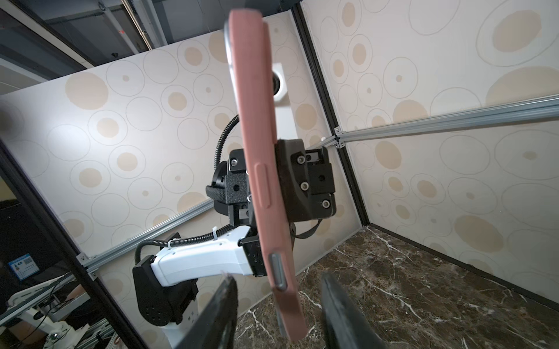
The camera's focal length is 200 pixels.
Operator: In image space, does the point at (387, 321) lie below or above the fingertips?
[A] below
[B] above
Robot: [A]
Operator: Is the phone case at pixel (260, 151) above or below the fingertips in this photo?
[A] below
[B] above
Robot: [B]
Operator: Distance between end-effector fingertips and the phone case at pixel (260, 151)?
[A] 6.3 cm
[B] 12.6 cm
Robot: [A]
